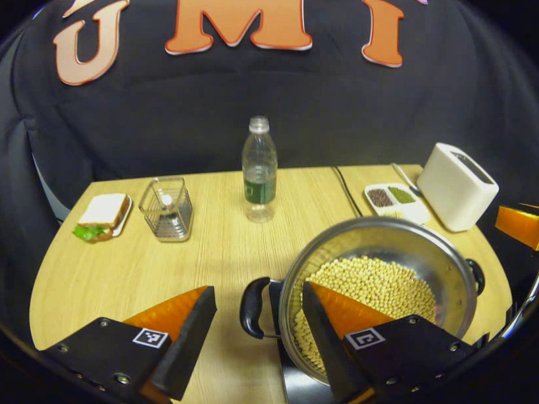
Question: Moving the pot at (389, 239) horizontally to reach the bottle: right or left?
Answer: left

Question: For moving the bottle to the pot at (389, 239), state the direction in the image: up or down.
Answer: down

Question: Is the width of the bottle shorter than 3 centimetres? Return a boolean.
Answer: false

